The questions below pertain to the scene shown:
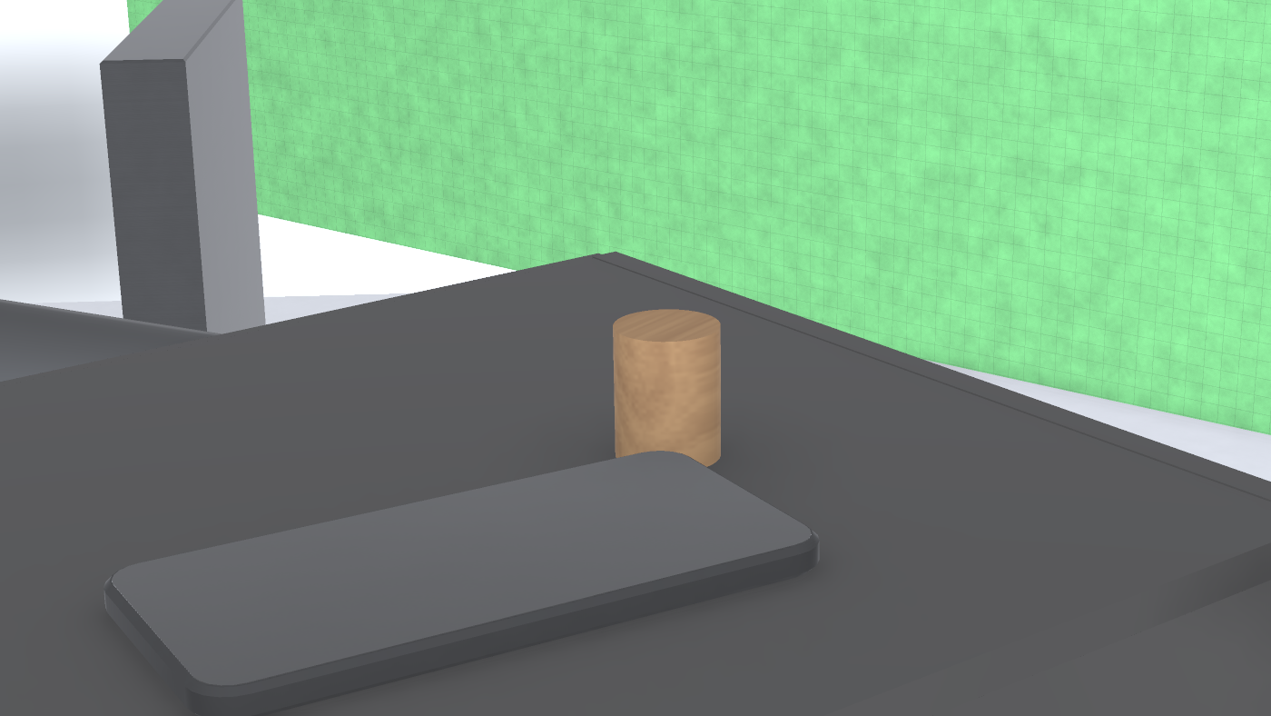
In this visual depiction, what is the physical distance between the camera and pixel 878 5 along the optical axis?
4.79 metres

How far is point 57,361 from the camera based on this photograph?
78.4 centimetres

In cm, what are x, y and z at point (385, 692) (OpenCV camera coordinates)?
(-5.3, 7.1, 47.3)

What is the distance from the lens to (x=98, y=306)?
17.820 feet

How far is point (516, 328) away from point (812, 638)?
0.24m

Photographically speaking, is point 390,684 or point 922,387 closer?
point 390,684

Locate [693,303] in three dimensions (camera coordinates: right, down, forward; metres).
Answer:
(0.019, -0.018, 0.738)

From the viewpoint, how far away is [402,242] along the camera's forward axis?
19.404 ft

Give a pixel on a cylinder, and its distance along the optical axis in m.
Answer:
(667, 383), 0.583 m

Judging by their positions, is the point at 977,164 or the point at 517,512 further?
the point at 977,164

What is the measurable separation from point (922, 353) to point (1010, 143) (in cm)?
54.4

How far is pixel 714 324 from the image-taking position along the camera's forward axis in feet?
1.95

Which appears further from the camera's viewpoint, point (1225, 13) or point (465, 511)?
point (1225, 13)

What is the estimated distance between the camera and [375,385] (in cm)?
66.3

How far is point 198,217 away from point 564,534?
2.91 meters

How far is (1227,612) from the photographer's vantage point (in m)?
0.58

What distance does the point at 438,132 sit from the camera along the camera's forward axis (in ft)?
18.77

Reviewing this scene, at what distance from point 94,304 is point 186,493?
5015 millimetres
